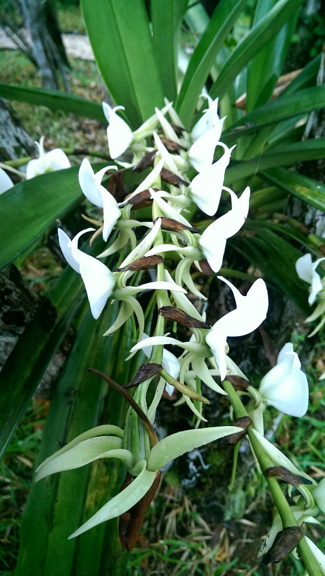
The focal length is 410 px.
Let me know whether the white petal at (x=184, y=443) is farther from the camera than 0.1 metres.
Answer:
Yes.
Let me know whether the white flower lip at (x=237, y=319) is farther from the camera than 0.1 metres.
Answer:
Yes.
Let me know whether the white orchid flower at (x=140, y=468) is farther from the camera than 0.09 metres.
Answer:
Yes.
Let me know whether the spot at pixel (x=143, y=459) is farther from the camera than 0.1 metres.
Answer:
Yes.
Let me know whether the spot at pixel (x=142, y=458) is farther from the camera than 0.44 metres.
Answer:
No.
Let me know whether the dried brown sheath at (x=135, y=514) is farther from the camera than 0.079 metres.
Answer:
Yes.
